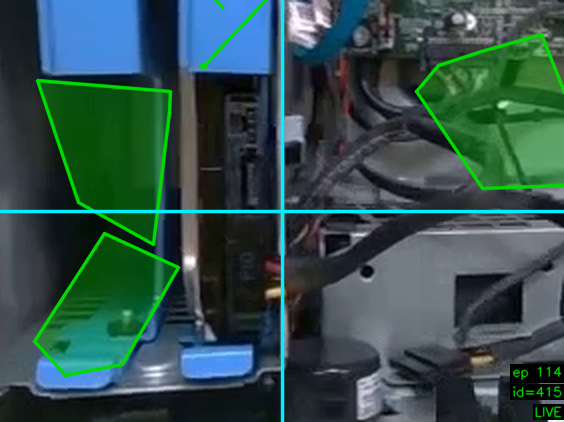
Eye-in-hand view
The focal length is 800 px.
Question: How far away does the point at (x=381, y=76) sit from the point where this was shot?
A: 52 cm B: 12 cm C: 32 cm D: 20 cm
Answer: C: 32 cm

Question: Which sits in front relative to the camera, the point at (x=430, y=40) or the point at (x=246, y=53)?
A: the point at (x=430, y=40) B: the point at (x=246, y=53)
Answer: B: the point at (x=246, y=53)

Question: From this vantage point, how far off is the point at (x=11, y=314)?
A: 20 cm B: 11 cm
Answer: A: 20 cm

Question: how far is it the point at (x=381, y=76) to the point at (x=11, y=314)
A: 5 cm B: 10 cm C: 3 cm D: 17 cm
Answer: D: 17 cm

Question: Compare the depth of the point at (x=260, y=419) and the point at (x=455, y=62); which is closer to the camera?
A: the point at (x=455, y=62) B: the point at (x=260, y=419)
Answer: B: the point at (x=260, y=419)

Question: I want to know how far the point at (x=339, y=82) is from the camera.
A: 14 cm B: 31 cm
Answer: B: 31 cm

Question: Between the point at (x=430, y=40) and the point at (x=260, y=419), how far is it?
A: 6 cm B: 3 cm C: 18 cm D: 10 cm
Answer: C: 18 cm

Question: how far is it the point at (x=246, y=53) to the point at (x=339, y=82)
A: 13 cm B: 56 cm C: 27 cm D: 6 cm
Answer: A: 13 cm

